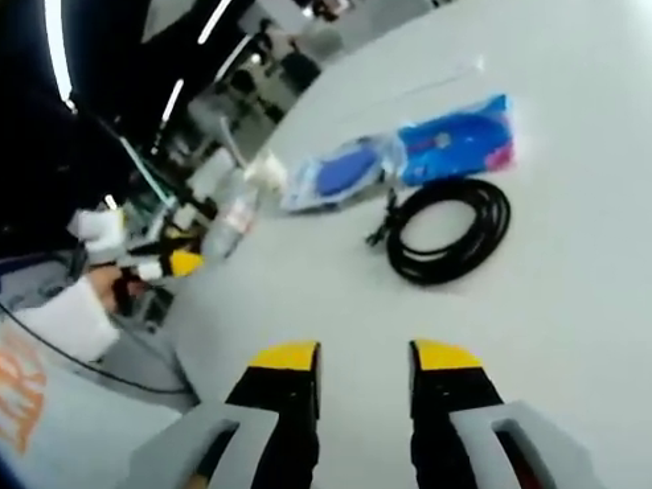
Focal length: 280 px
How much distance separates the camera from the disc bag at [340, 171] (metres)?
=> about 0.39 metres
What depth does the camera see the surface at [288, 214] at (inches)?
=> about 18 inches
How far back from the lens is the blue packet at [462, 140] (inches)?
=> about 10 inches
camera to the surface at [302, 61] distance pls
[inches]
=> about 119 inches
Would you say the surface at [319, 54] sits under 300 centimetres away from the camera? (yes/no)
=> yes
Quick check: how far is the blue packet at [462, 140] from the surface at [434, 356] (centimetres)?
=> about 24 centimetres
